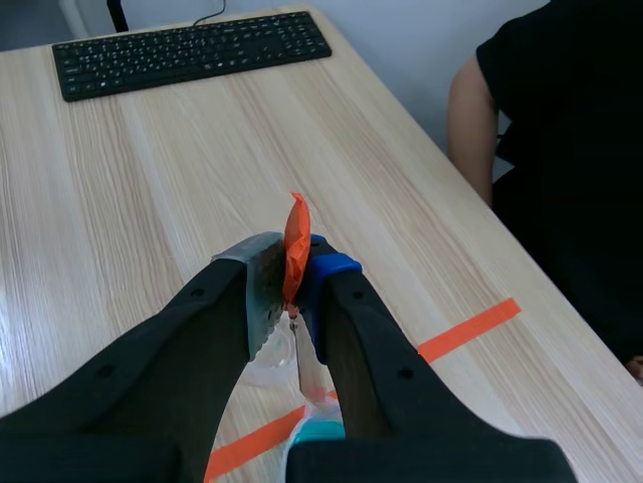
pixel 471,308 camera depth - 44.9 cm
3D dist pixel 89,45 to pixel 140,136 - 21.2 cm
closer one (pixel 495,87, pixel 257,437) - Pixel 257,437
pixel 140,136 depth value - 53.3 cm
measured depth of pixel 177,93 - 58.5 cm
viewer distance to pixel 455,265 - 47.8 cm
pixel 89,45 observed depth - 60.6 cm
